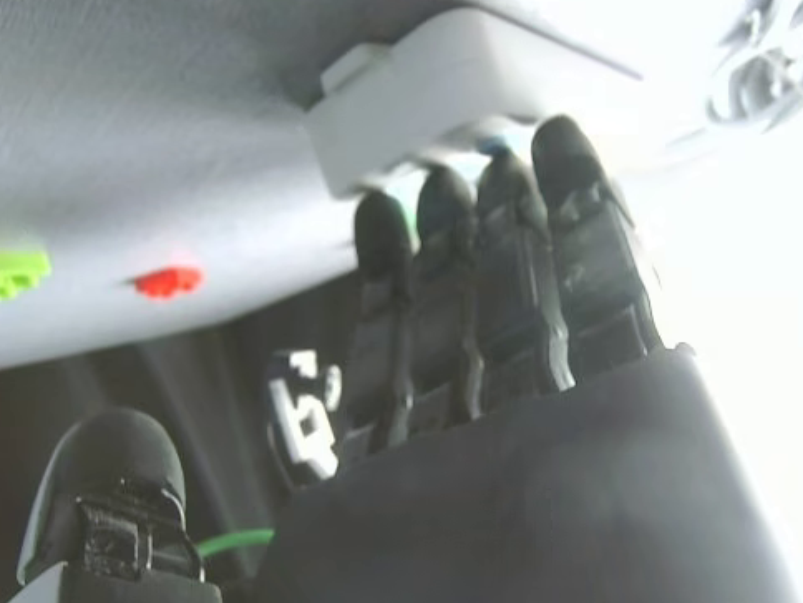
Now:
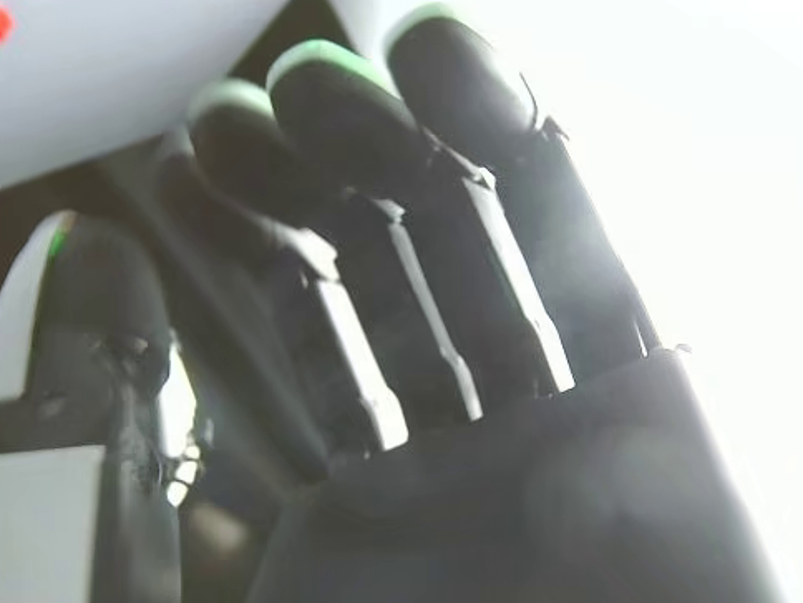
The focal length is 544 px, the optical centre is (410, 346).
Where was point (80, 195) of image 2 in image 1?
[115, 371]
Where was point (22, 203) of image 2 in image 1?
[61, 372]
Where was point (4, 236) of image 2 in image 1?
[35, 401]
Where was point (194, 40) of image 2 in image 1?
[287, 282]
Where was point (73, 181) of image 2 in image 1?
[113, 358]
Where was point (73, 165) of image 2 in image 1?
[119, 344]
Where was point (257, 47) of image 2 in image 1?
[321, 285]
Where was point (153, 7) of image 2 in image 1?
[284, 268]
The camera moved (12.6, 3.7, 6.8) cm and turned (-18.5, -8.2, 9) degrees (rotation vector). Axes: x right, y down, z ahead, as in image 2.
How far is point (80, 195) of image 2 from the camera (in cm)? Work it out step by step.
Same point in image 1: (115, 371)
Lens distortion: small
Without the rotation = (115, 371) rotated by (18.5, 8.2, -9) degrees = (197, 235)
Parallax in x = 197 - 80 = 117 px
Pixels from centre = 197 - 410 = -213 px
Depth = (focal length · move right - pixels from centre · move ahead) / parallax = (544 · 12.6 - (-213) · 6.8) / 117 = (6854.4 - (-1448.4)) / 117 = 8302.8 / 117 = 71.0 cm
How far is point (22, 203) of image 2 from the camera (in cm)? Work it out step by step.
Same point in image 1: (61, 372)
Lens distortion: small
Without the rotation = (61, 372) rotated by (18.5, 8.2, -9) degrees = (151, 244)
Parallax in x = 151 - 22 = 129 px
Pixels from centre = 151 - 410 = -259 px
Depth = (focal length · move right - pixels from centre · move ahead) / parallax = (544 · 12.6 - (-259) · 6.8) / 129 = (6854.4 - (-1761.2)) / 129 = 8615.6 / 129 = 66.8 cm
